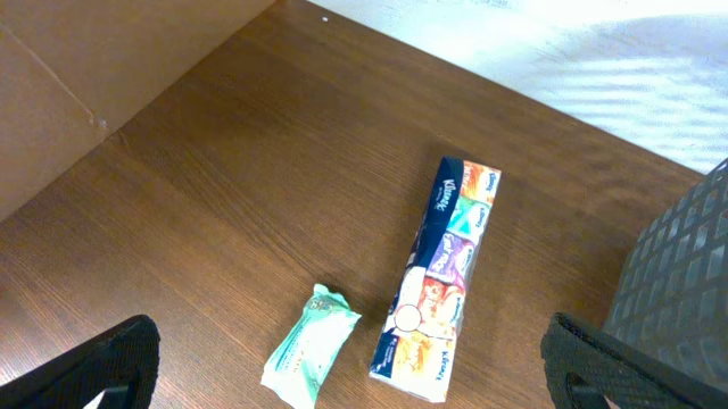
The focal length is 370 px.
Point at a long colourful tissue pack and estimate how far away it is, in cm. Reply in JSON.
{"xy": [413, 359], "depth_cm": 34.9}
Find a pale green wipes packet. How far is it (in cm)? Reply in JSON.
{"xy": [299, 362], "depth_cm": 37.2}
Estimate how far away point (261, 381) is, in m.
0.394
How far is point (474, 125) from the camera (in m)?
0.551
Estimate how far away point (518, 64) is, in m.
0.546
